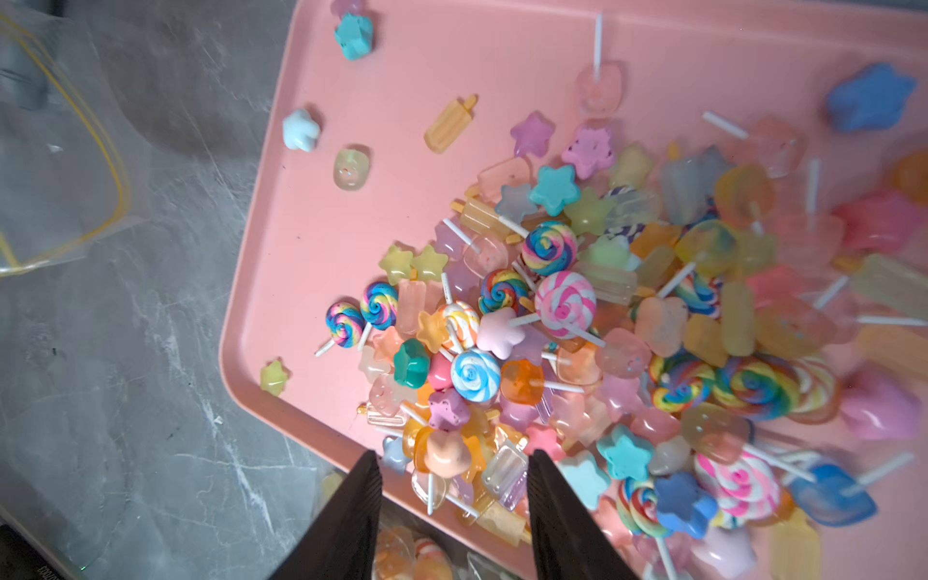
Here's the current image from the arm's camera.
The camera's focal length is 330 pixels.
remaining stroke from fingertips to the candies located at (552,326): 5.8 cm.
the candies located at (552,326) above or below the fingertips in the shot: Above.
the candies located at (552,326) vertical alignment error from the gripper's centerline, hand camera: Up 0.8 cm.
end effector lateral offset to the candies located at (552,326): Right 4.2 cm.
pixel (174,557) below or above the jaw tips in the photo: Below.
